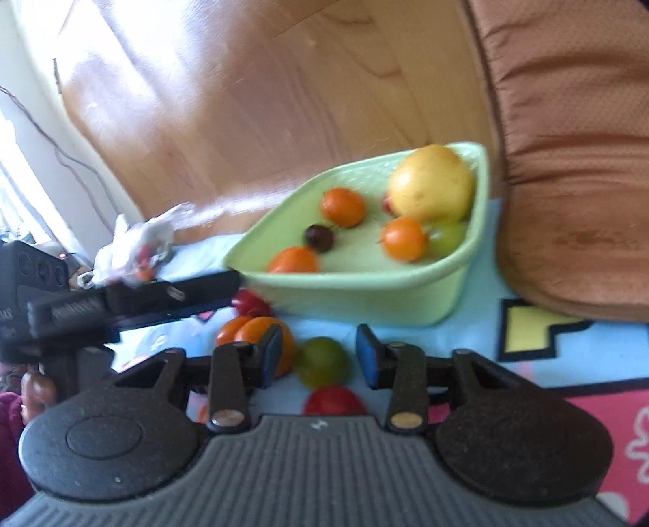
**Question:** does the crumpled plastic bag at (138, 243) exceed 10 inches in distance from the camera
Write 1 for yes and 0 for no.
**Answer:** 1

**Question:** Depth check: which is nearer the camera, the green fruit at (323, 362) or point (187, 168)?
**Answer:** the green fruit at (323, 362)

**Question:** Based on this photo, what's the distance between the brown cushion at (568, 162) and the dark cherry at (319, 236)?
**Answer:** Looks like 8.7 inches.

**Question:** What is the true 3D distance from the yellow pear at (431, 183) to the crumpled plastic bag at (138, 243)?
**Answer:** I get 18.3 inches.

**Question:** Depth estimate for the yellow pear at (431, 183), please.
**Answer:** The depth is 7.2 inches.

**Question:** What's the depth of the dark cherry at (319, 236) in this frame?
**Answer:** Looks like 9.9 inches.

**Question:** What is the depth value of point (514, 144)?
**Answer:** About 7.8 inches.

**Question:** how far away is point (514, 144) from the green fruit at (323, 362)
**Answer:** They're about 8.8 inches apart.

